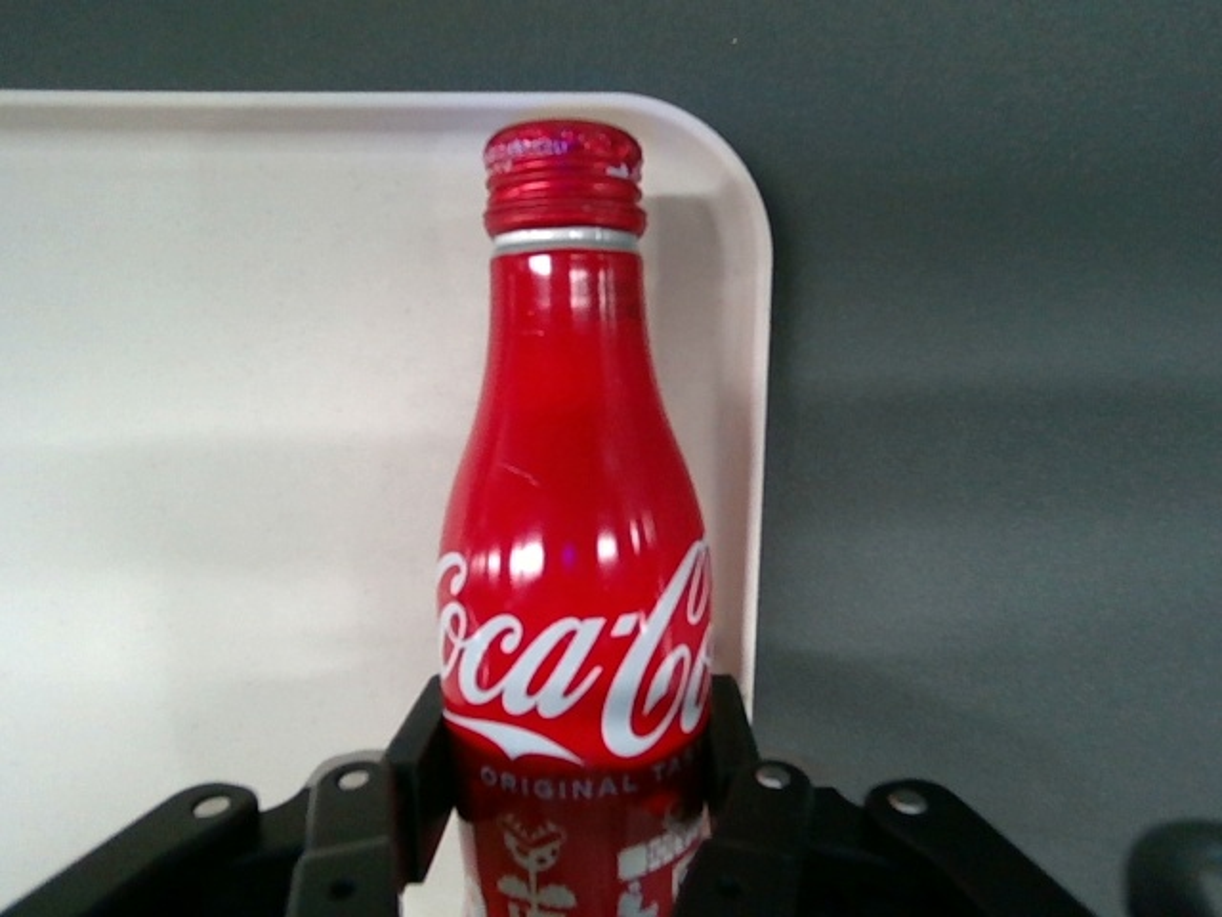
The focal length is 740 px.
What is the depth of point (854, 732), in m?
0.186
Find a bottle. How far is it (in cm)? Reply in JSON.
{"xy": [575, 583], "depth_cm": 11.0}
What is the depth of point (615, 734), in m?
0.113
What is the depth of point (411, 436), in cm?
18.0
